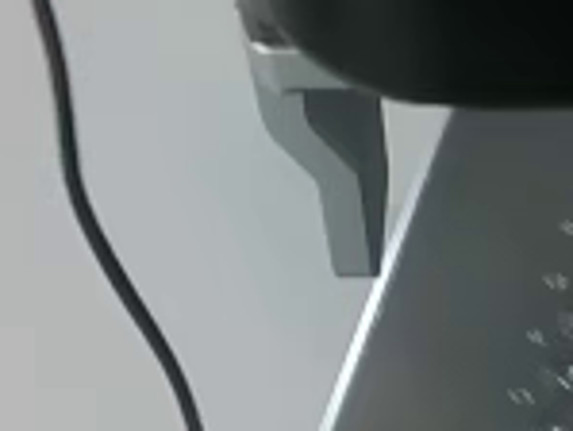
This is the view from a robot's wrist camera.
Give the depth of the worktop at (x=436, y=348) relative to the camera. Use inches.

13.7 inches.

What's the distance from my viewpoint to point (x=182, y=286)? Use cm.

35.2 centimetres.

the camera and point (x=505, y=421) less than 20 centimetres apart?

No.

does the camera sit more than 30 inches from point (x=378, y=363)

No.

